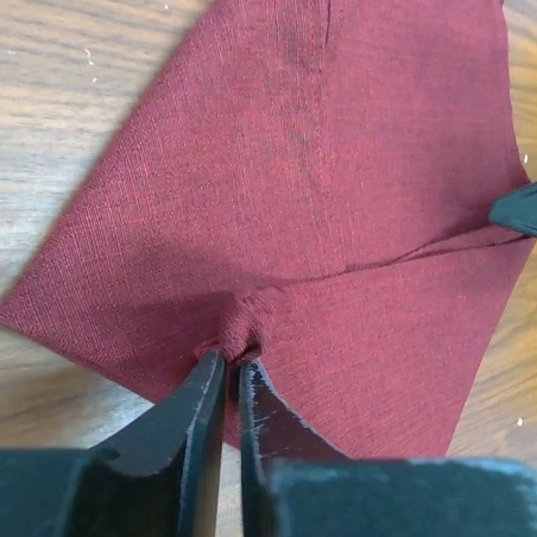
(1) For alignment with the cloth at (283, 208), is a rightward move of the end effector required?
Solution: yes
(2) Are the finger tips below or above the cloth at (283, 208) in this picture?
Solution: below
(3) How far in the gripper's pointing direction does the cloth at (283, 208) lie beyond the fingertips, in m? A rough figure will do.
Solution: 0.10 m
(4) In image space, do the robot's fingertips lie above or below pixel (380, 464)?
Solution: above
